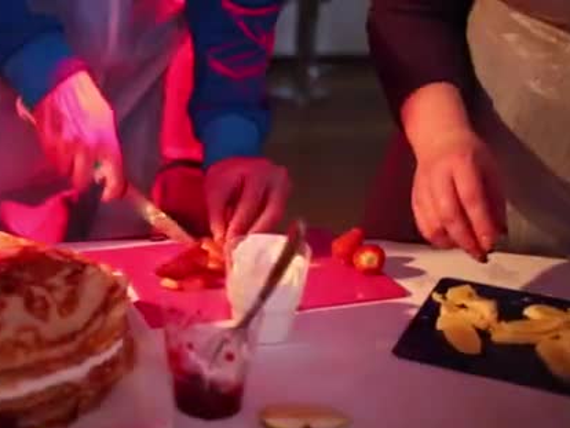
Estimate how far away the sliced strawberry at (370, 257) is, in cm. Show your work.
Opposite edges: (351, 259), (385, 259)
Actual size ≈ 3.7 cm
Size in the image = 385 - 351 = 34 px
Focal length ≈ 1160 px
Depth = focal length · actual size / size in the image = 1160 · 3.7 / 34 = 126.2 cm
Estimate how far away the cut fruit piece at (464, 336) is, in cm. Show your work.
Opposite edges: (450, 322), (479, 353)
Actual size ≈ 4.0 cm
Size in the image = √((479 - 450)² + (353 - 322)²) = 42 px
Depth = focal length · actual size / size in the image = 1160 · 4.0 / 42 = 110.5 cm
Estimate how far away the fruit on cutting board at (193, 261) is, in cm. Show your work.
Opposite edges: (155, 269), (224, 269)
Actual size ≈ 7.2 cm
Size in the image = 224 - 155 = 69 px
Depth = focal length · actual size / size in the image = 1160 · 7.2 / 69 = 121.0 cm
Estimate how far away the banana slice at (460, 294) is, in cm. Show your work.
Opposite edges: (446, 298), (475, 289)
Actual size ≈ 3.1 cm
Size in the image = √((475 - 446)² + (298 - 289)²) = 30 px
Depth = focal length · actual size / size in the image = 1160 · 3.1 / 30 = 119.9 cm
